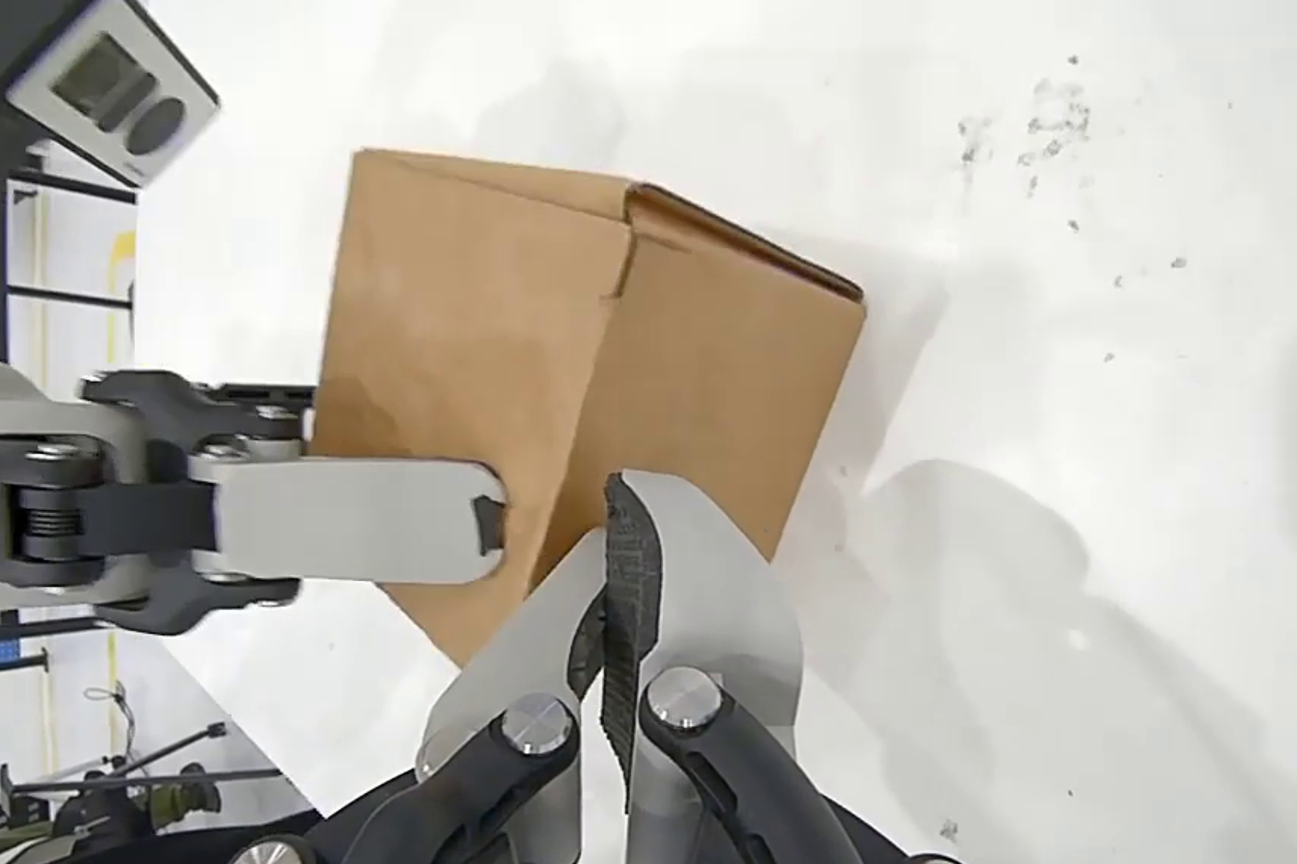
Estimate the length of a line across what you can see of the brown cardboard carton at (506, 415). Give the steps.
Real size ≈ 10.9 cm
Edge pixels: (320, 387), (809, 461)
Size in the image = √((809 − 320)² + (461 − 387)²) = 495 px
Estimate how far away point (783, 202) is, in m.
0.17
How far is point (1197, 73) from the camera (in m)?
0.11
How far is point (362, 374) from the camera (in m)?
0.15
